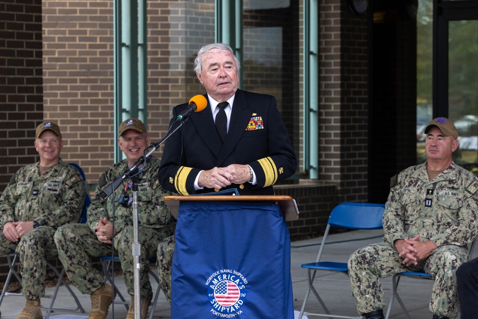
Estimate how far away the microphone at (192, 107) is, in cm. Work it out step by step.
Edges: (174, 121), (207, 101)
True size across the line of sight ≈ 18.7 cm
Size in pixels = √((207 − 174)² + (121 − 101)²) = 39 px
Focal length ≈ 1410 px
Distance = focal length × true size ÷ size in pixels = 1410 × 18.7 ÷ 39 = 676.1 cm
